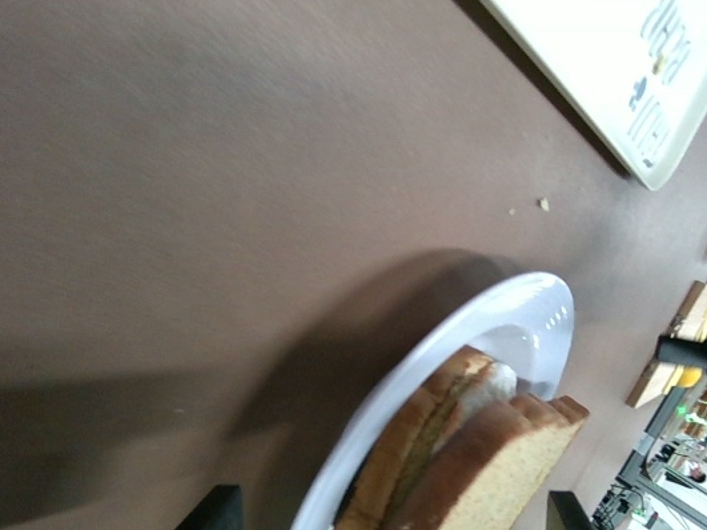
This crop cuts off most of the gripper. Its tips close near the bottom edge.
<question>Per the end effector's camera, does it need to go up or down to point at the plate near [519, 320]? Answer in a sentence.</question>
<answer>It's up.</answer>
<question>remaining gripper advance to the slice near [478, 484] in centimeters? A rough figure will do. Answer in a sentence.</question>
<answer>I'd say 4 cm.</answer>
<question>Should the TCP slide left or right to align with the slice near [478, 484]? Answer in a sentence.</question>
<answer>I'd say right.</answer>
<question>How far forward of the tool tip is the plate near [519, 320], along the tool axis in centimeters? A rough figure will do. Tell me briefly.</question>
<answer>About 10 cm along the axis.</answer>
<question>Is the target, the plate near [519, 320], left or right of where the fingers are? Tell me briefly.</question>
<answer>Right, as far as I can tell.</answer>
